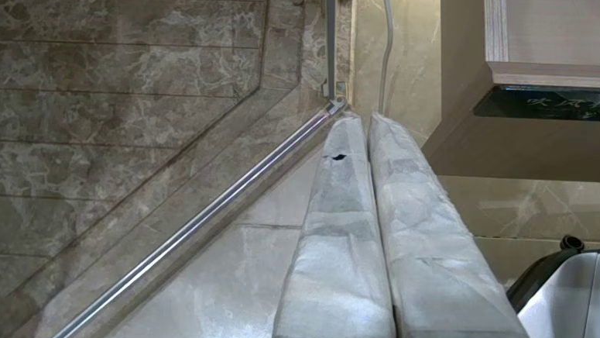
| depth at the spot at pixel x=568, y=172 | 17.4 inches |
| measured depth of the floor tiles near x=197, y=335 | 25.6 inches |
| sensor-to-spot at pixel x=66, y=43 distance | 28.6 inches |
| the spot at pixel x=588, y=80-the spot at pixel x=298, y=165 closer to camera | The spot at pixel x=588, y=80 |
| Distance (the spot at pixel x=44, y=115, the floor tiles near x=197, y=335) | 14.3 inches |
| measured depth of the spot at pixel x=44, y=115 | 27.6 inches |
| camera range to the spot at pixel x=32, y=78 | 28.2 inches |
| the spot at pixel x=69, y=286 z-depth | 25.3 inches |
